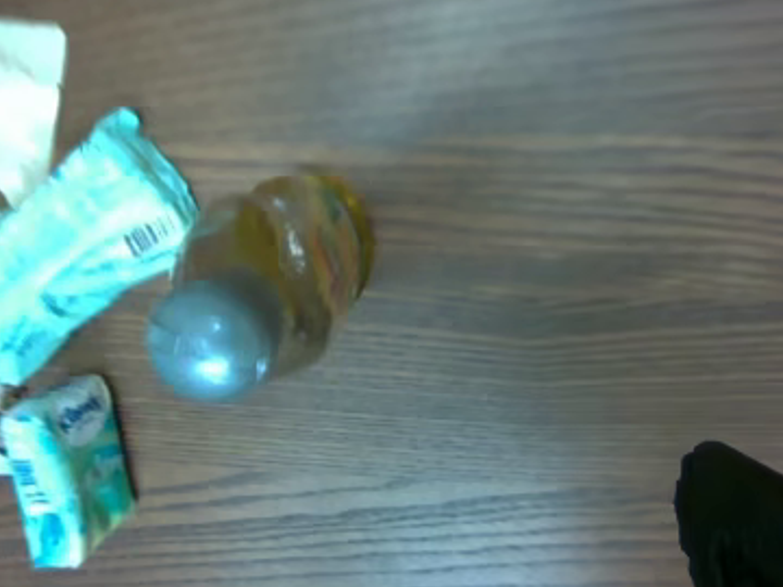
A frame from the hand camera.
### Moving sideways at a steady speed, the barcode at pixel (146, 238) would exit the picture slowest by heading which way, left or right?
right

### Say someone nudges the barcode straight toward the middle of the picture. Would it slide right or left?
right

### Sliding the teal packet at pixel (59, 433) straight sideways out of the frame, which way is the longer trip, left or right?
right

